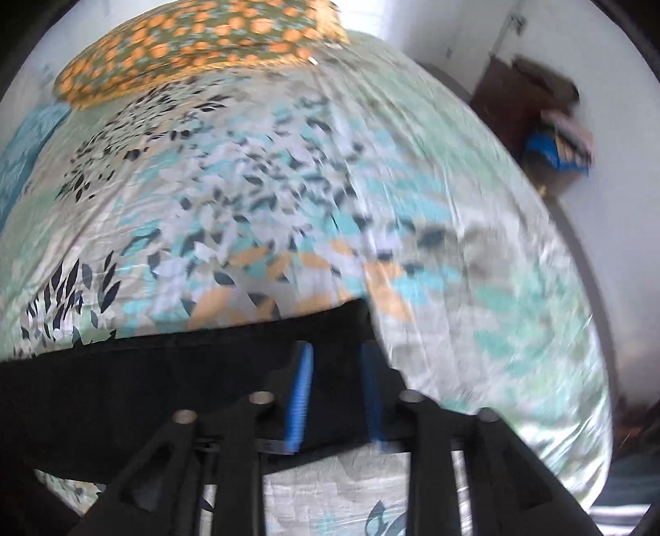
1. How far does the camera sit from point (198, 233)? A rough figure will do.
28 cm
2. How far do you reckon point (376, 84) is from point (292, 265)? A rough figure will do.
52 cm
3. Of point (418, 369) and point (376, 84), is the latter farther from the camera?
yes
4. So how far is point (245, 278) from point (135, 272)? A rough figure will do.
15 cm
